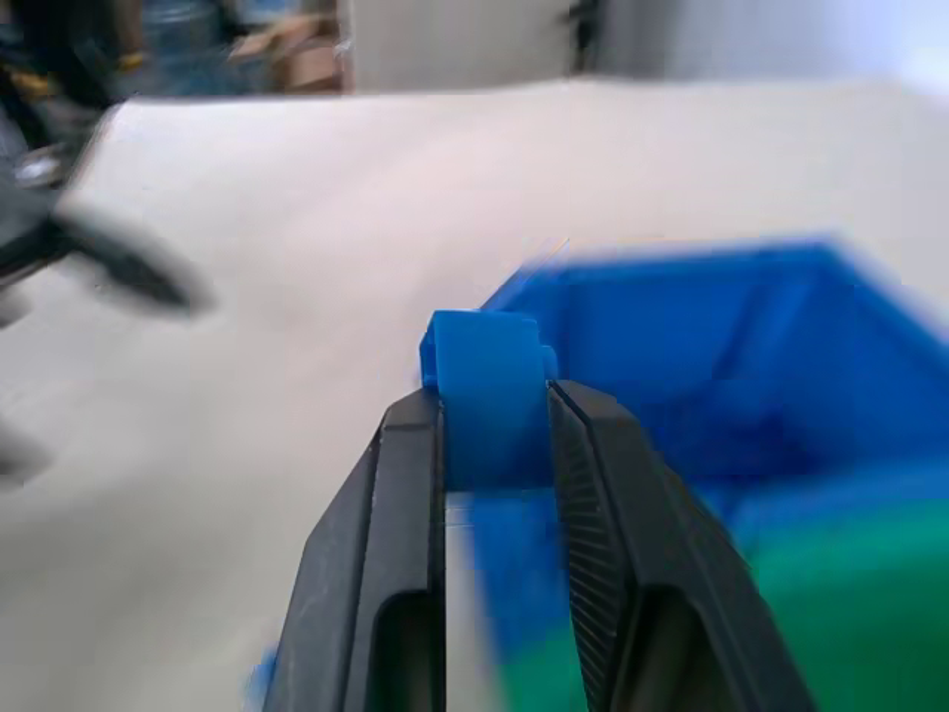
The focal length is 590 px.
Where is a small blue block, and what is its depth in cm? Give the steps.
Pixel: (488, 392)
Edges: (487, 312), (487, 488)
Size in the image = 488 - 312 = 176 px
True size ~ 3.0 cm
Distance = focal length * true size / size in the image = 590 * 3.0 / 176 = 10.1 cm
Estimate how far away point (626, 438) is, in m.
0.07
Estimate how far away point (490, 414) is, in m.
0.10
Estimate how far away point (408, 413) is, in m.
0.09
